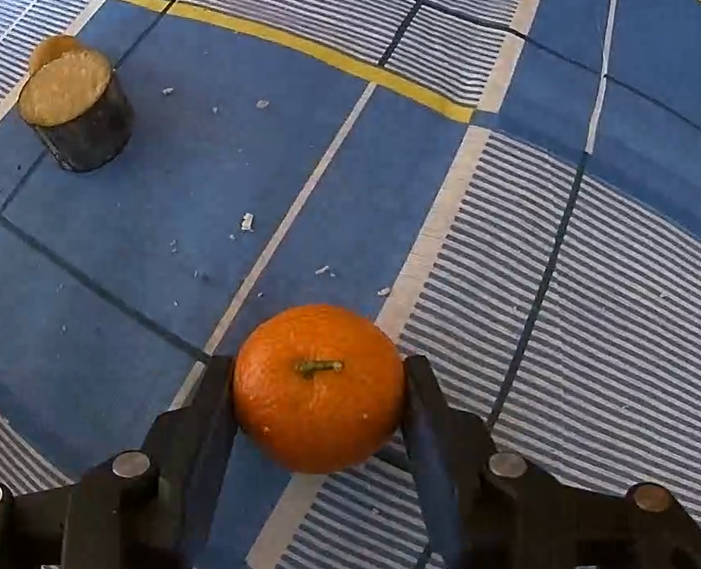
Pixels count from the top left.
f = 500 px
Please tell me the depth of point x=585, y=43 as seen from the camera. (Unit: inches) about 6.6 inches
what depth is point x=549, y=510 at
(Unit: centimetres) about 7.0 centimetres
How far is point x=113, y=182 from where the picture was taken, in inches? about 5.7 inches
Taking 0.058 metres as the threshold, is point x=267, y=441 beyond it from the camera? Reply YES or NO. YES
